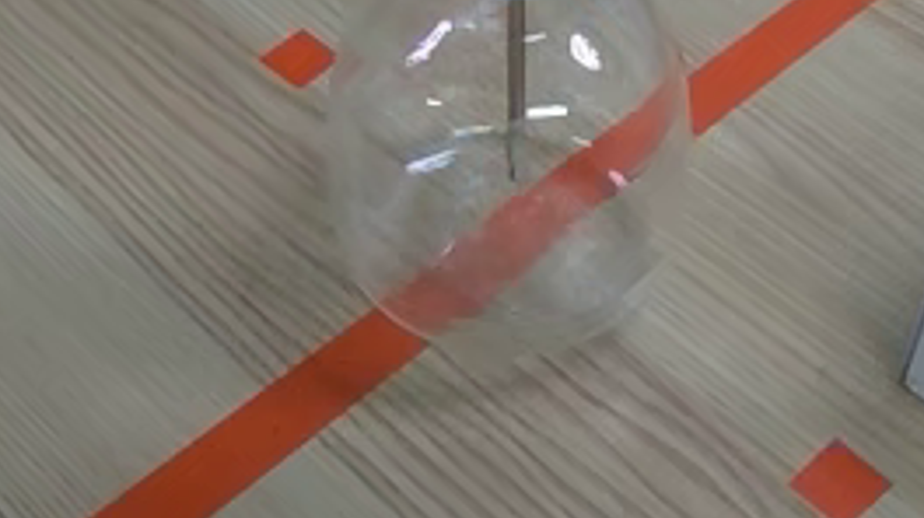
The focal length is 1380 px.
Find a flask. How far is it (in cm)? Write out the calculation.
Location: (509, 124)
Edges: (344, 36), (666, 36)
Size in pixels = 666 - 344 = 322 px
Real size ~ 8.1 cm
Distance from the camera = focal length * real size / size in pixels = 1380 * 8.1 / 322 = 34.7 cm
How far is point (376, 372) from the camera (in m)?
0.366
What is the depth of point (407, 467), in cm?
34.7
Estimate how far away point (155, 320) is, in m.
0.372
